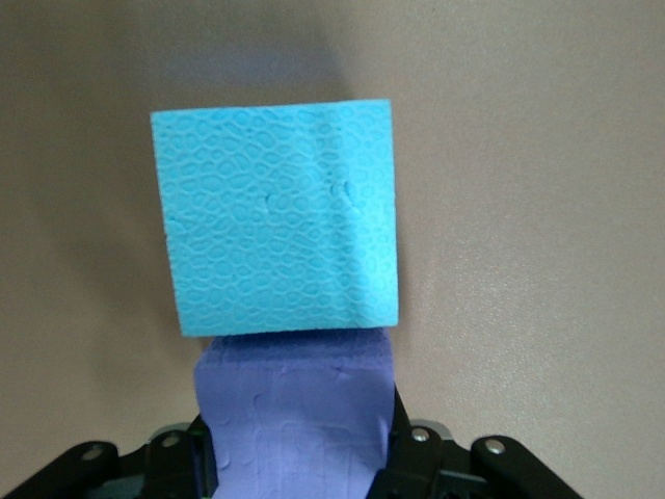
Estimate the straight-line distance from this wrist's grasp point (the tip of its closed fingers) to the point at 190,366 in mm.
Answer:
56

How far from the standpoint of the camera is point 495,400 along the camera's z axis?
0.175 meters

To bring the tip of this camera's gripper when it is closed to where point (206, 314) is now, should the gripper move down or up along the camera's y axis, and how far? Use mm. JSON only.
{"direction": "up", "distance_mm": 43}

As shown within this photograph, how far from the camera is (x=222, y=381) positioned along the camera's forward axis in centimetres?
11.0

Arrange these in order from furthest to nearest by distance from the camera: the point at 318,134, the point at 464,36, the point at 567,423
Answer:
the point at 567,423 → the point at 464,36 → the point at 318,134

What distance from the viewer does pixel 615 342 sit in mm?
165

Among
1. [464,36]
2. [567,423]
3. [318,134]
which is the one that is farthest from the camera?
[567,423]

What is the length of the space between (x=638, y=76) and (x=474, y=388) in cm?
13.7

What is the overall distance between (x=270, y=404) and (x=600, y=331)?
139 mm

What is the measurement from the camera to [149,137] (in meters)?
0.163

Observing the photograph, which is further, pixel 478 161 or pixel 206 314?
pixel 478 161

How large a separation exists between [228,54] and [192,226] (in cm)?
8.8

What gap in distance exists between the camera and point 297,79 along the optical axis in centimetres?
15.5

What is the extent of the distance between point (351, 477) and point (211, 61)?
155 mm

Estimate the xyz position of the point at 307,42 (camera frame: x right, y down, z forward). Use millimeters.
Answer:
(-11, -80, 153)

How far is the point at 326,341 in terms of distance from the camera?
115 mm

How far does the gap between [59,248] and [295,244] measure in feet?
0.433

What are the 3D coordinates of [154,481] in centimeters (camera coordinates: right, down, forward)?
(-4.1, 5.2, 8.9)

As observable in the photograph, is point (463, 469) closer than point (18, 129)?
Yes

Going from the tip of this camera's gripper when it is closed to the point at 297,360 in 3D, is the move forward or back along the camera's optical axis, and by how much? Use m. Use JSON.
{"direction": "back", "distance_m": 0.056}

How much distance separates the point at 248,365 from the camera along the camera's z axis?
0.109m

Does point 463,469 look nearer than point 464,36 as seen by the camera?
Yes

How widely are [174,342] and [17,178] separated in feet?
0.318

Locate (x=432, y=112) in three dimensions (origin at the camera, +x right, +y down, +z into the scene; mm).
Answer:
(38, -53, 154)

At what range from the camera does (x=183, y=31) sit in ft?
0.507

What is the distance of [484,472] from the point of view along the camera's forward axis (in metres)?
0.101

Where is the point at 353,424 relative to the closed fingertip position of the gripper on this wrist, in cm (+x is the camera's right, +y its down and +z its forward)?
(1.6, -1.2, -5.3)
